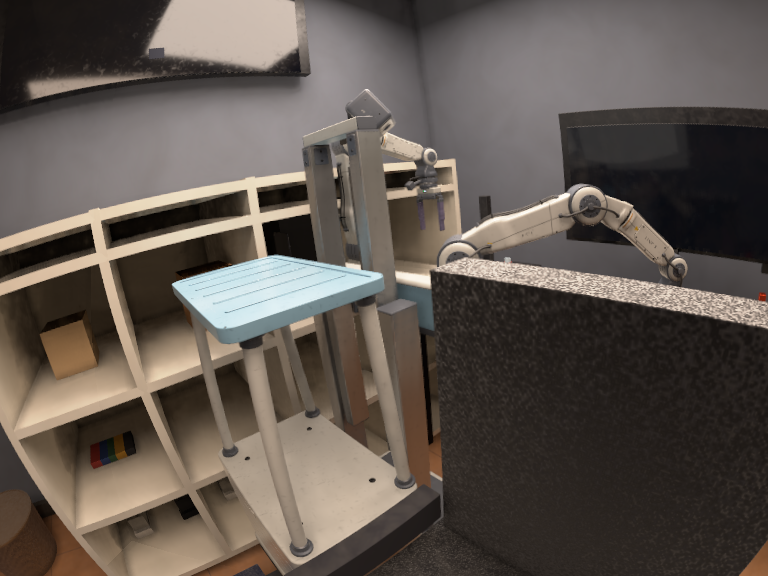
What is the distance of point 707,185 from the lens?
94.7cm

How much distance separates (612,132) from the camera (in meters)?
1.179

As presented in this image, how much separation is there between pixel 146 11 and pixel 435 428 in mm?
2591

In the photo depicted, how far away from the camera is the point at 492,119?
224.4 cm

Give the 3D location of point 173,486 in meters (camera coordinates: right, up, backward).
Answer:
(-0.716, -0.675, -1.005)

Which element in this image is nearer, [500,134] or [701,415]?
[701,415]

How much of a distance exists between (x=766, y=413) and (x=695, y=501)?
0.498 ft

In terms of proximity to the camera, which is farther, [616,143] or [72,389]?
[616,143]

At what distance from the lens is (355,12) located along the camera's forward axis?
2.082 metres

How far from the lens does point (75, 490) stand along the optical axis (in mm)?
906

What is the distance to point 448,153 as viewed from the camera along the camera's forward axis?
261.1 cm

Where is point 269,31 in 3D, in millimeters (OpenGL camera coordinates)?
(-624, 1398, -1637)

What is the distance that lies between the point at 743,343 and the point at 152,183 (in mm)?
2052

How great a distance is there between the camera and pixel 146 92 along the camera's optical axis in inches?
55.66

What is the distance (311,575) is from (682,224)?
5.066ft

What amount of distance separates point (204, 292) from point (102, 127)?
137.8cm

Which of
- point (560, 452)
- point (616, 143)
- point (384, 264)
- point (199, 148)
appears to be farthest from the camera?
point (199, 148)

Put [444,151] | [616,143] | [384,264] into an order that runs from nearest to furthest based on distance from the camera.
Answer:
[384,264]
[616,143]
[444,151]

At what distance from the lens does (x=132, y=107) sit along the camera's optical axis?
1.387 metres

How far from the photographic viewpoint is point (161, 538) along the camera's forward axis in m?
1.154

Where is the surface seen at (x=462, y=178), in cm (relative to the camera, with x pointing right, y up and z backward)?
(56.8, 79.3, -258.5)

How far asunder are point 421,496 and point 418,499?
0.033 feet

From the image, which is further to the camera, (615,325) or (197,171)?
(197,171)
